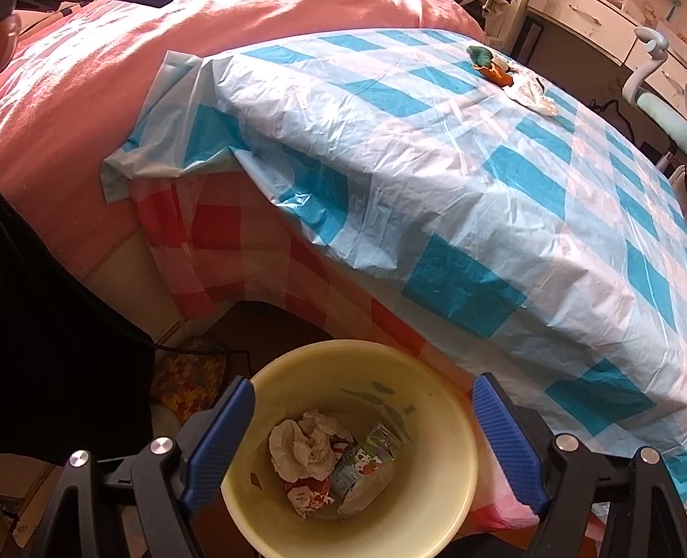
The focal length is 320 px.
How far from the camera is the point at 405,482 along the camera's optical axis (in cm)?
32.8

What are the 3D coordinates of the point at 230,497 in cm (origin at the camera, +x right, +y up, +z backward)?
(-8.8, -16.1, -18.9)

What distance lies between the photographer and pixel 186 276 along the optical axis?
0.288 meters

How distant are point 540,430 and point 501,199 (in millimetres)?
108

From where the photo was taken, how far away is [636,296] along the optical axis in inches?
4.67

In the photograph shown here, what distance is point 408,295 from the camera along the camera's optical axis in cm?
18.2

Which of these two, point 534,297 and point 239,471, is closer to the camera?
point 534,297

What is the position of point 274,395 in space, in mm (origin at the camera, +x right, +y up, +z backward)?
(-68, -113, -294)

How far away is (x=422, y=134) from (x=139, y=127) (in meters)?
0.224

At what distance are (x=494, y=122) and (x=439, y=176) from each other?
0.399 ft

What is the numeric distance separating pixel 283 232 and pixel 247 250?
56 mm

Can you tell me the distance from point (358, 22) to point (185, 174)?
1.085 ft

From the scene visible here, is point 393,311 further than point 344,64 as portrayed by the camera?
No

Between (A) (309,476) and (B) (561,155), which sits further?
(A) (309,476)

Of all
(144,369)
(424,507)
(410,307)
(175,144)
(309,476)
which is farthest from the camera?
(309,476)

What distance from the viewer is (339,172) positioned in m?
0.169

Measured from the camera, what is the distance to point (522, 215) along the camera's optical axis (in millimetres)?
135

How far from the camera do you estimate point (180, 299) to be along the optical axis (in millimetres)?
311

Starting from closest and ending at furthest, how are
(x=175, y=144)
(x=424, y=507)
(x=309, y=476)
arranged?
(x=175, y=144), (x=424, y=507), (x=309, y=476)

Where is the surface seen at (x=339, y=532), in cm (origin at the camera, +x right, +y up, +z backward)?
(-1.0, -29.8, -29.1)

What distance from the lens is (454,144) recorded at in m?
0.165

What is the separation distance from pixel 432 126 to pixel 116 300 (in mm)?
357

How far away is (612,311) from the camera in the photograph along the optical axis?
0.378 ft
